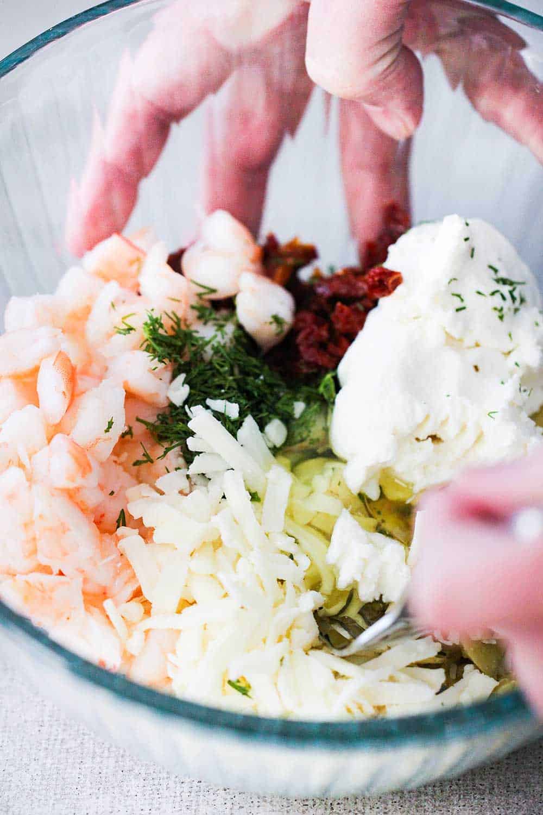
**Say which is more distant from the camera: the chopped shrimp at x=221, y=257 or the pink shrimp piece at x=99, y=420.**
chopped shrimp

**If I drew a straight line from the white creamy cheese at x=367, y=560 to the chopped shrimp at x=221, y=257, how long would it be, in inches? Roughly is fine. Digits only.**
5

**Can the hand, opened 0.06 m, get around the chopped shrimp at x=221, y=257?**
yes

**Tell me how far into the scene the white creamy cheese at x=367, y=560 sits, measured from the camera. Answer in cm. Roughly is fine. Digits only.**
38

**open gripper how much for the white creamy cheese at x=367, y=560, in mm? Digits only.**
22

